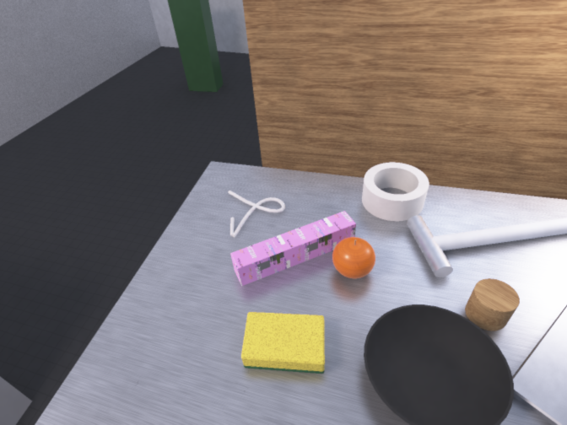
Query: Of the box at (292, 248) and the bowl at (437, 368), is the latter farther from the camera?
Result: No
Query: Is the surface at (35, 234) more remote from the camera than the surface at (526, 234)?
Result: Yes
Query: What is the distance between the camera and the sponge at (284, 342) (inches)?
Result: 19.7
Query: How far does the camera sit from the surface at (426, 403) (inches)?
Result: 18.4
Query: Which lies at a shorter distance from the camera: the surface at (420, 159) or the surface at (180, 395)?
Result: surface at (180, 395)
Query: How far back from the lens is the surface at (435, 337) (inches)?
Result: 20.5
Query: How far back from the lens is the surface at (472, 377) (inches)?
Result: 19.0
